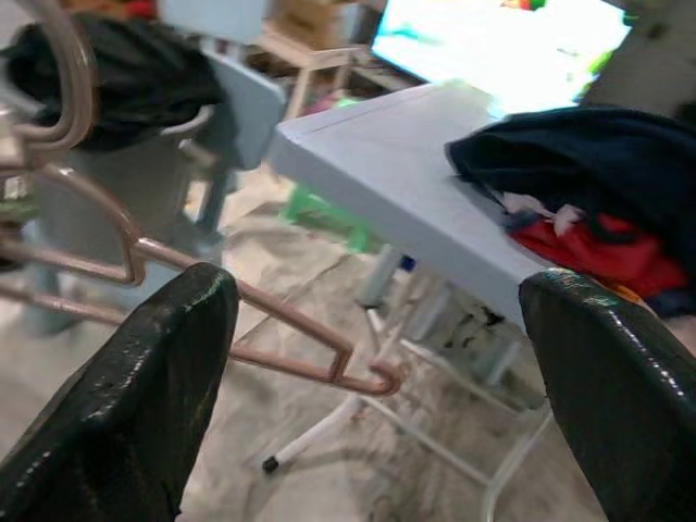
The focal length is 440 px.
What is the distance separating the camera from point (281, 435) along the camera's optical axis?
967 millimetres

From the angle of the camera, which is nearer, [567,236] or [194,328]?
[194,328]

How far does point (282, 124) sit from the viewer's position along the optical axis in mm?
458

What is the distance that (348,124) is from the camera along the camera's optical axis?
1.727 feet

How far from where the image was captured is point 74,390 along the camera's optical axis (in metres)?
0.06

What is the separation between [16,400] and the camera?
839 millimetres

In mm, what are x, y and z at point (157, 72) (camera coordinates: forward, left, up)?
(790, 348, 337)

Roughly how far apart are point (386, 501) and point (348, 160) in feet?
2.56

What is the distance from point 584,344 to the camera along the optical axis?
0.08 metres

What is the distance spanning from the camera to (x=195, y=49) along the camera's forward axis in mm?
842

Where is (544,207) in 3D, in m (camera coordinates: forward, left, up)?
(0.436, -0.194, 0.051)

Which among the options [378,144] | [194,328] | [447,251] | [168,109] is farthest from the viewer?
[168,109]

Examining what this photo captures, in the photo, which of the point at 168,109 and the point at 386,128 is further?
the point at 168,109

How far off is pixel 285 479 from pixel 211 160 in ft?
2.21

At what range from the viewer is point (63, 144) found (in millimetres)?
343

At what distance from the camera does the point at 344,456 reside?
0.97 meters

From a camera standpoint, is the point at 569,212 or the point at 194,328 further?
the point at 569,212

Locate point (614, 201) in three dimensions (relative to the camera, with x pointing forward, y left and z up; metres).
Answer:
(0.402, -0.244, 0.052)

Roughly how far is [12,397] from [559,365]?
1.05m

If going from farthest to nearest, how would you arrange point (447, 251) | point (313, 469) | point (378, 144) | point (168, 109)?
1. point (313, 469)
2. point (168, 109)
3. point (378, 144)
4. point (447, 251)

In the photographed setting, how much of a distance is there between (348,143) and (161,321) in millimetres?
436
